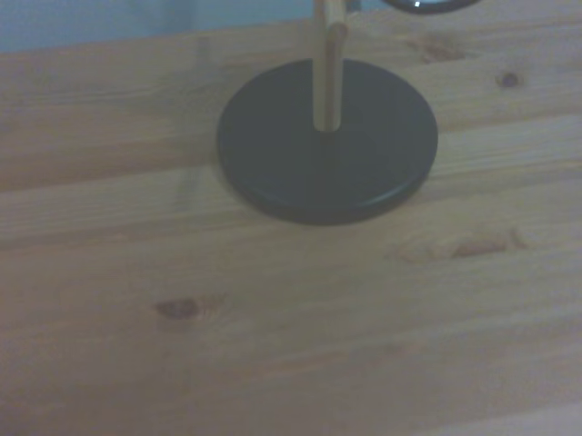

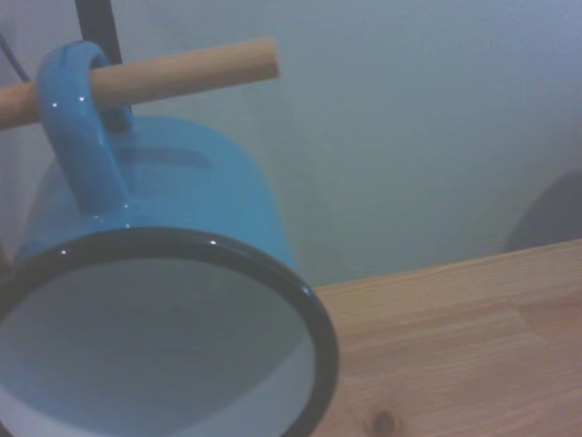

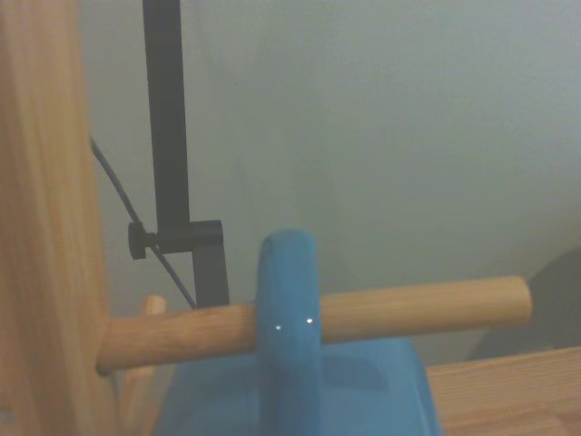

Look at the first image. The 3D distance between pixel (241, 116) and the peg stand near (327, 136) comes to 7cm.
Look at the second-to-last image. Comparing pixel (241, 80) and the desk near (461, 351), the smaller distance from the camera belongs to pixel (241, 80).
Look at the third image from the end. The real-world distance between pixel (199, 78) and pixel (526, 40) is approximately 28cm.
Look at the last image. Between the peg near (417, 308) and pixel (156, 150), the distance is 36cm.
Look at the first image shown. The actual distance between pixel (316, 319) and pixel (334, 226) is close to 7cm.
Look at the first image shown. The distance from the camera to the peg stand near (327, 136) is 39cm.
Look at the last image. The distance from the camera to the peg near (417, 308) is 11cm.
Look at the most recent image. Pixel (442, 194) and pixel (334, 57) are 25cm apart.
